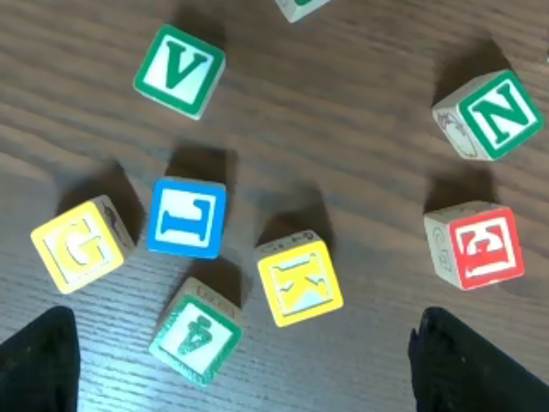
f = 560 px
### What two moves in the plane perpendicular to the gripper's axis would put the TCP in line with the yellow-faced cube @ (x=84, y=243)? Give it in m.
left 0.065 metres, then down 0.067 metres

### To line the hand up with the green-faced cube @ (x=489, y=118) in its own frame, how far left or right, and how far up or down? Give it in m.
right 0.107 metres, then down 0.022 metres

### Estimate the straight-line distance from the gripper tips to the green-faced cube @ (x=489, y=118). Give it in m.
0.184 metres

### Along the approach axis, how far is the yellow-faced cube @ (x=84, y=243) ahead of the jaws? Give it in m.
0.119 metres

